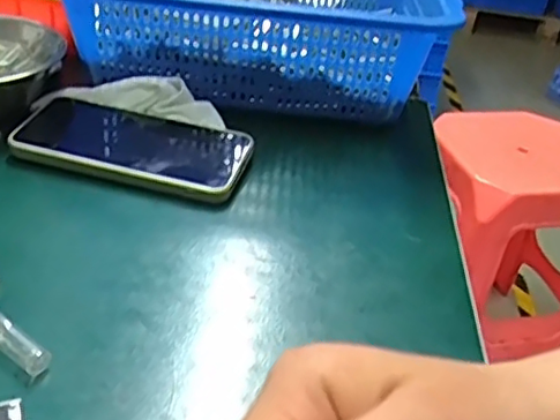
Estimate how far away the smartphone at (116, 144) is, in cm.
47.2
